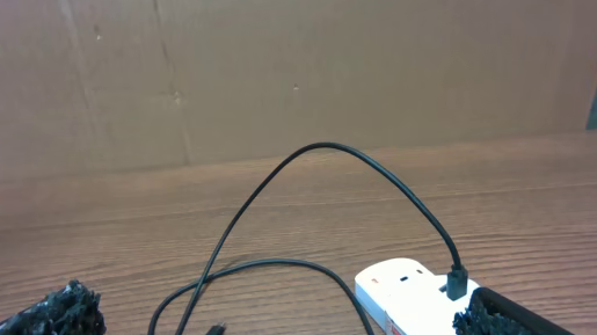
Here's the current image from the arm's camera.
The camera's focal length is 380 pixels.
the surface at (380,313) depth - 0.294 m.
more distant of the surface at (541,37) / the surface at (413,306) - The surface at (541,37).
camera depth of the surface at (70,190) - 0.590 m.
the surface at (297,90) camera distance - 0.601 m.
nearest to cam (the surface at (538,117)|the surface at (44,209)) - The surface at (44,209).
